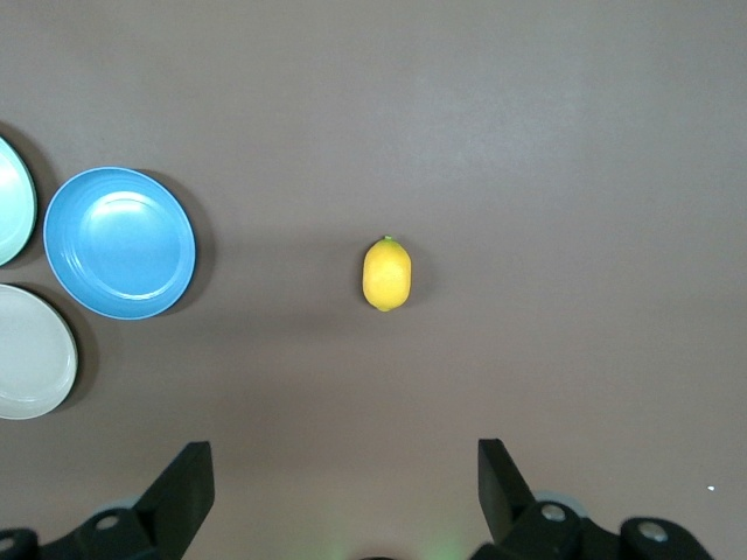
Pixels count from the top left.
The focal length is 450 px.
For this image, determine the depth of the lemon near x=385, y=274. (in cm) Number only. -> 53.4
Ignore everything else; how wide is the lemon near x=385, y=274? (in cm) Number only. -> 5.9
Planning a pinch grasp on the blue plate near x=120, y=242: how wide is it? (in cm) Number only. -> 20.1
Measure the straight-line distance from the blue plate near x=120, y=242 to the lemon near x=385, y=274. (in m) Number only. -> 0.358
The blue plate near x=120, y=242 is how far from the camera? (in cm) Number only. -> 59.5
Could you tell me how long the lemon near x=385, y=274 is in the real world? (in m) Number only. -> 0.093
